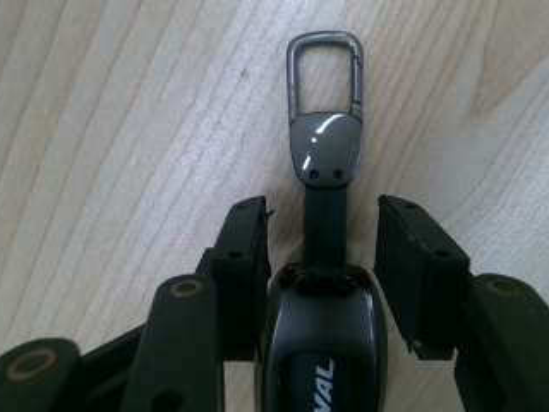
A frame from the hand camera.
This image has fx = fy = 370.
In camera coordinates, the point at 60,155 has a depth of 12.1 centimetres.
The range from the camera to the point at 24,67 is 11.5 centimetres.
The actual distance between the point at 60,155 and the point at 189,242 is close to 5.0 centimetres.
